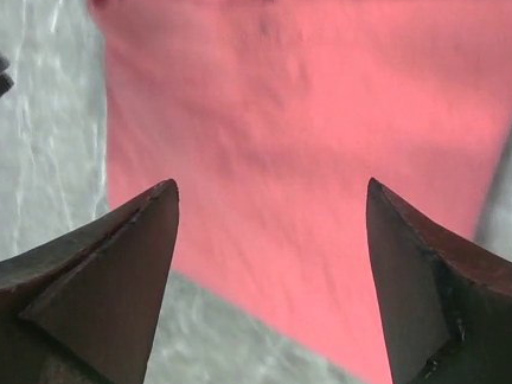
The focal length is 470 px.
> Is the red cloth at pixel (x=315, y=36) located more than 5 cm to one side of the gripper's pointing line?
[1] Yes
[2] No
2
> Would moving the gripper ahead by 20 cm carry its fingertips past the red cloth at pixel (x=315, y=36)?
[1] No
[2] Yes
2
